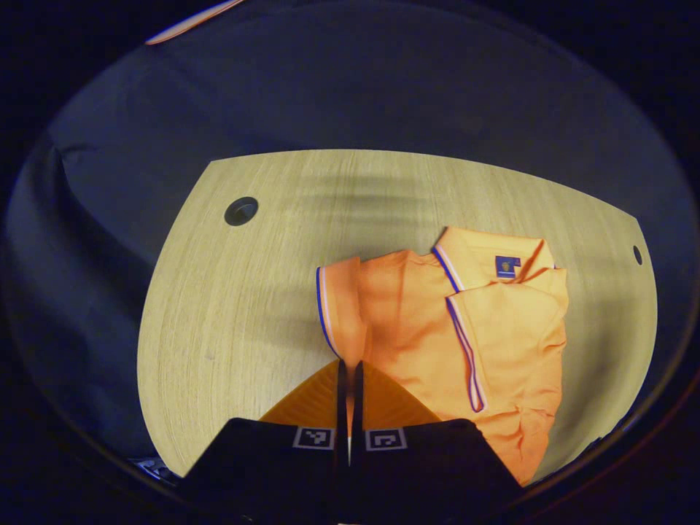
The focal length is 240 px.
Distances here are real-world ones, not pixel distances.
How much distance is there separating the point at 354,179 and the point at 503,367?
35.8 cm

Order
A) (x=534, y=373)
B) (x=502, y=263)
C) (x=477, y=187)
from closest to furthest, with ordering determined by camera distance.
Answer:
(x=534, y=373) < (x=502, y=263) < (x=477, y=187)

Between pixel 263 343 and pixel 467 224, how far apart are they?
31.8 centimetres

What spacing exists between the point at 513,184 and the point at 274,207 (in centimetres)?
41.5

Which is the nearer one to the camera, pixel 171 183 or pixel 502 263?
pixel 502 263

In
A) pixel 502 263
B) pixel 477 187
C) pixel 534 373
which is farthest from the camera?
pixel 477 187

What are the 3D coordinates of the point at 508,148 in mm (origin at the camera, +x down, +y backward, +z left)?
(-198, -251, -239)

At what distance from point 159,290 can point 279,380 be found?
26.8 centimetres

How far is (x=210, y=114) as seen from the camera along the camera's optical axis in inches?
9.81

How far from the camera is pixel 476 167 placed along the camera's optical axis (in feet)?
1.123

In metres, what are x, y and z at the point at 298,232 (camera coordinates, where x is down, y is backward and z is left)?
(-0.047, -0.313, 0.071)

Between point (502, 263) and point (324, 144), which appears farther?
point (324, 144)

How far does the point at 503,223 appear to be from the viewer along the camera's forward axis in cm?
28.8

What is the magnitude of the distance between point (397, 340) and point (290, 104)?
37.9 cm

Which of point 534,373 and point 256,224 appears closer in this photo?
point 534,373

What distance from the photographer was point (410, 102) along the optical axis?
0.750ft

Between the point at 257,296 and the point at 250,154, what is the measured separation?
0.318m

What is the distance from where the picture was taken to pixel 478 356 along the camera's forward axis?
0.203 metres

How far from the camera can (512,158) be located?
274mm

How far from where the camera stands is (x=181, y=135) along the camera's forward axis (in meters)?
0.276

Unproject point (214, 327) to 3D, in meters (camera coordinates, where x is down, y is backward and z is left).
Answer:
(0.096, -0.261, 0.181)

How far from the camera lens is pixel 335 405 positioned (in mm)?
89

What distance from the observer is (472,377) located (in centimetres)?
19.7
